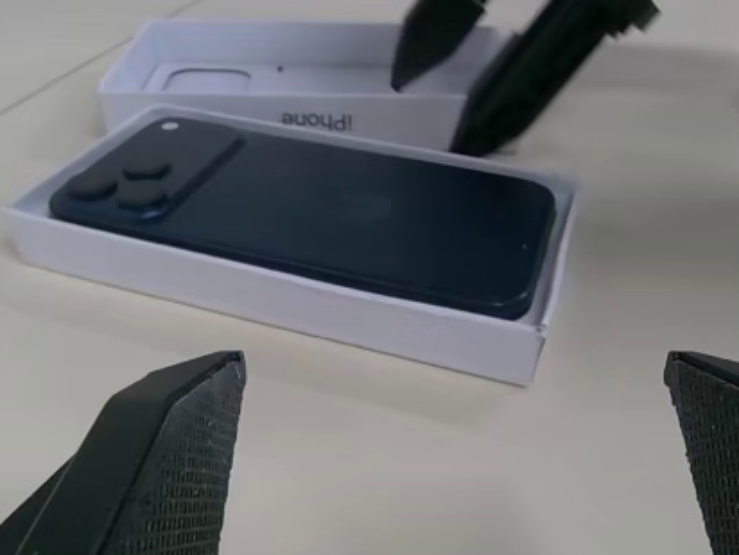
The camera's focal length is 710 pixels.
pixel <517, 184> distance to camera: 9.6 in.
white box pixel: <268, 297>
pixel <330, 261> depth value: 7.9 in.
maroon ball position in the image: Maroon ball not visible.
